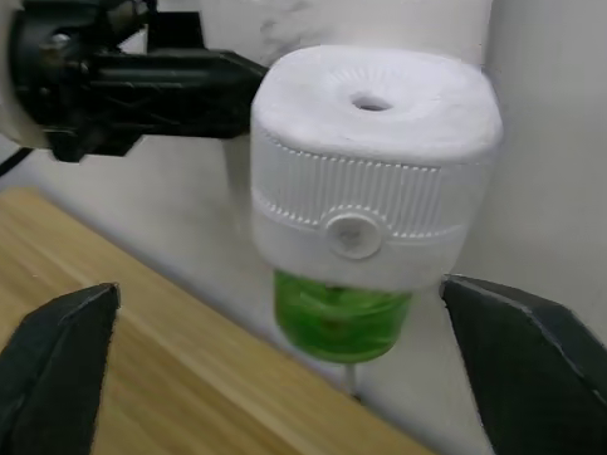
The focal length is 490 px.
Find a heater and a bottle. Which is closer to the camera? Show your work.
Heater: at (372, 157), depth ≈ 9.8 cm
Bottle: at (334, 313), depth ≈ 13.2 cm
Compare the depths: 9.8 < 13.2
Closer to the camera: heater
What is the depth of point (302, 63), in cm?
13.4
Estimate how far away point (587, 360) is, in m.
0.07
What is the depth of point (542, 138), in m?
0.18
